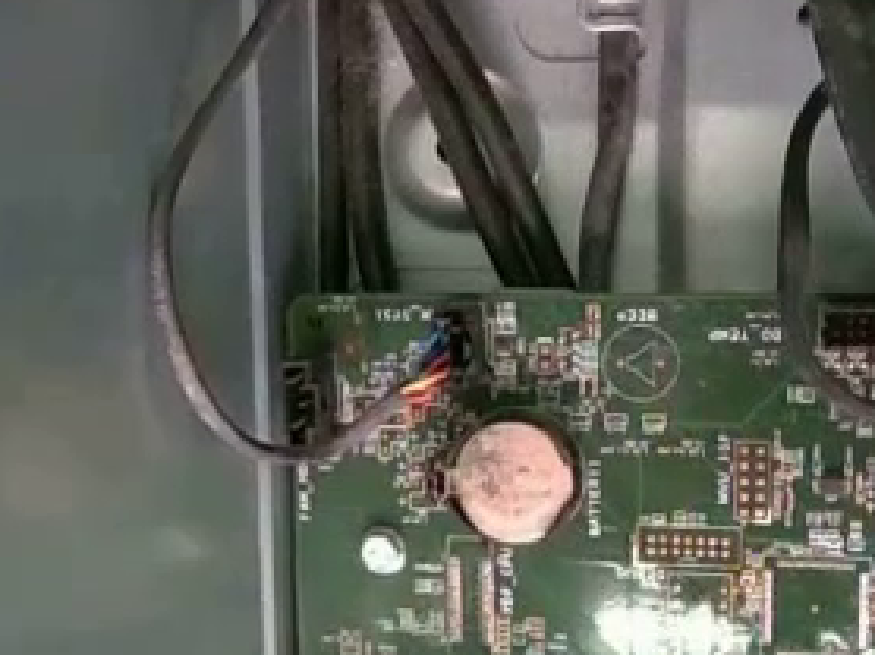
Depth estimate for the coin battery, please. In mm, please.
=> 199 millimetres.
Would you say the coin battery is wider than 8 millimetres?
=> Yes.
